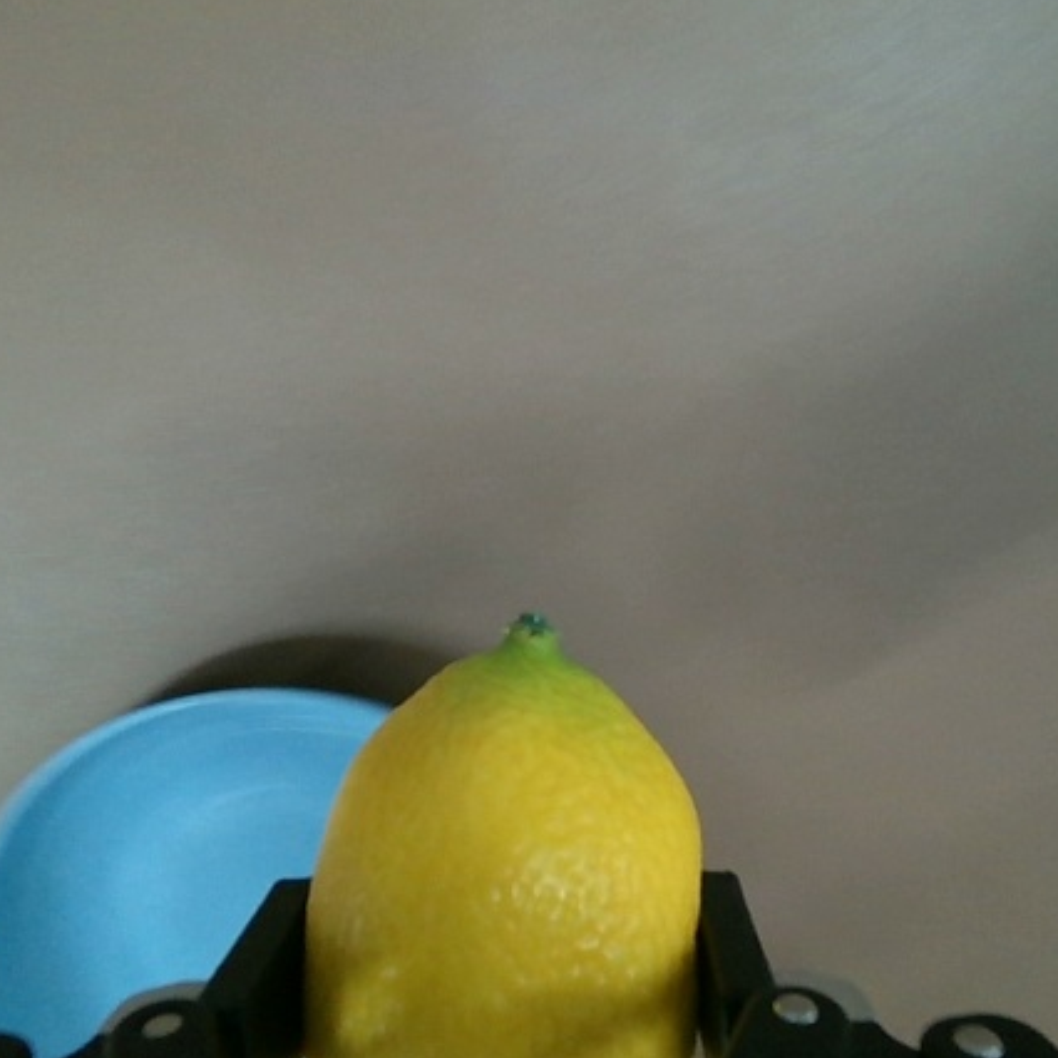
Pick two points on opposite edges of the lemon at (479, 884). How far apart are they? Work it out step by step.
Real span ~ 5.6 cm
Opposite edges: (314, 884), (699, 884)
Span in pixels = 699 - 314 = 385 px
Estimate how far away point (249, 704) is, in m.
0.264
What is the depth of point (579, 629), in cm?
27.7
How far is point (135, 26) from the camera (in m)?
0.238
